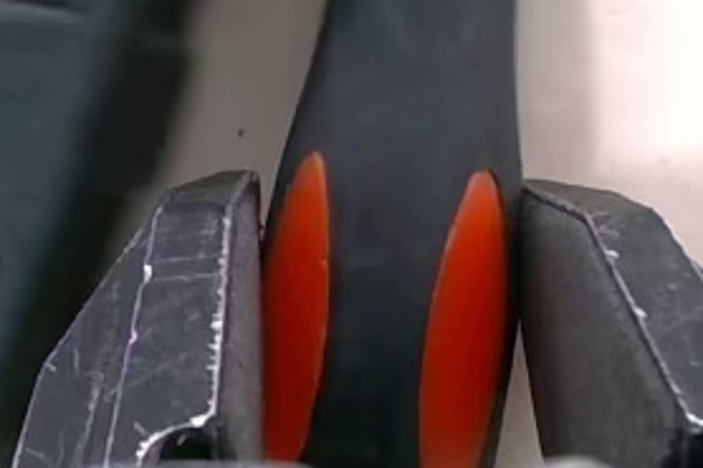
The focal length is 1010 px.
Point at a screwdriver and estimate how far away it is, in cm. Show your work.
Pixel: (390, 297)
Endpoints: (298, 106), (515, 123)
Apparent size = sqrt((515 - 298)^2 + (123 - 106)^2) = 218 px
Physical size ≈ 2.0 cm
Distance from the camera = focal length * physical size / apparent size = 1010 * 2.0 / 218 = 9.3 cm
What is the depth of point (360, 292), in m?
0.086
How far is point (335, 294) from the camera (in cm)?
8.6
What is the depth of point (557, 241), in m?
0.087
